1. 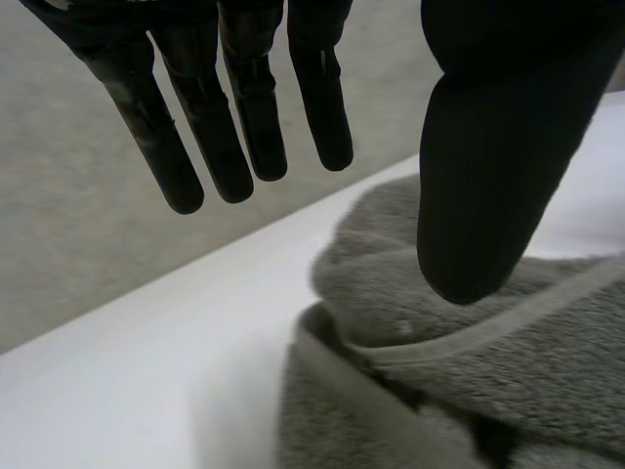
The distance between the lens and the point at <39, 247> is 55.9 centimeters.
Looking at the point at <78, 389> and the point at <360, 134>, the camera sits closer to the point at <78, 389>.
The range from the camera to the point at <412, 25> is 74.6 centimeters.
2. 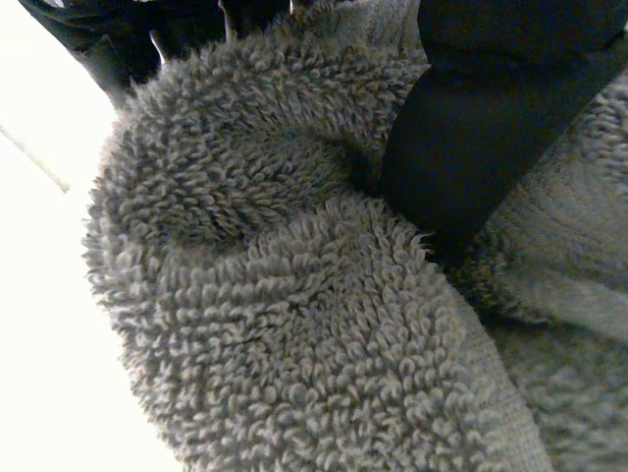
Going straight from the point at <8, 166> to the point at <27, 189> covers 4.0 centimeters.
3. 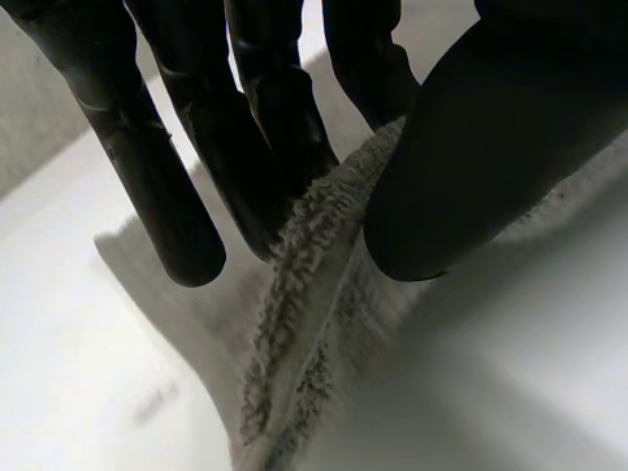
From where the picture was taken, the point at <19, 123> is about 69.4 centimeters away.
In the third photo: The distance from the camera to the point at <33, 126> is 70.1 centimeters.
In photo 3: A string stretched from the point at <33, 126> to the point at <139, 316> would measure 49.7 centimeters.
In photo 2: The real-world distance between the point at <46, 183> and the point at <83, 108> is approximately 13.5 centimeters.
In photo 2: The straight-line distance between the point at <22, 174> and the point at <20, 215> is 10.3 centimeters.
